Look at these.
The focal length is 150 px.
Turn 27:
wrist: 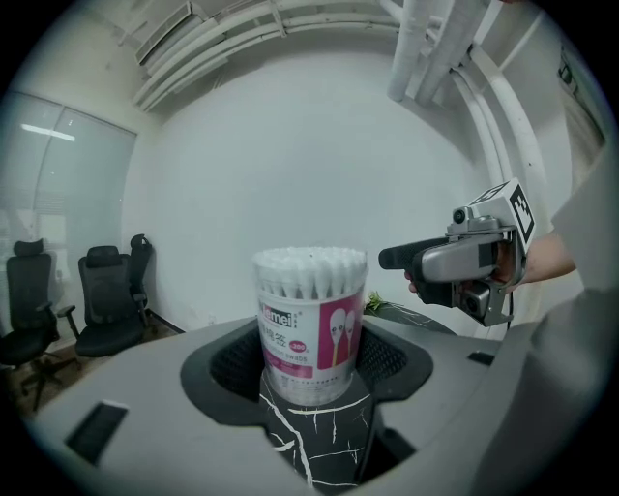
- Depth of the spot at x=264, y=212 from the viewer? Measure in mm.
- around 906 mm
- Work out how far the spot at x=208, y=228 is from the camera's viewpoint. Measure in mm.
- around 1019 mm
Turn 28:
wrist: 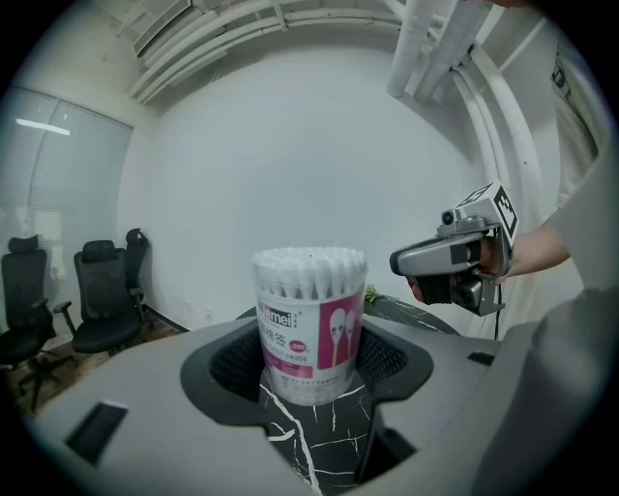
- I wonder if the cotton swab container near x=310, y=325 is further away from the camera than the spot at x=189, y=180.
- no
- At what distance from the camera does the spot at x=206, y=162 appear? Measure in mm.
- around 971 mm
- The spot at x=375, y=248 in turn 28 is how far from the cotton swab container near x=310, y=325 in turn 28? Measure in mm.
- around 819 mm
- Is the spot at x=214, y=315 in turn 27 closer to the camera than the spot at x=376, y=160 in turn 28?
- no
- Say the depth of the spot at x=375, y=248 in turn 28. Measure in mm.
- around 796 mm
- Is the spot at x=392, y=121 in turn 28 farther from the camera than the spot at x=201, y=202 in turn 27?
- no
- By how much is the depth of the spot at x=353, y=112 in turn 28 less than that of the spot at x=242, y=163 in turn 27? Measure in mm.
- 183 mm
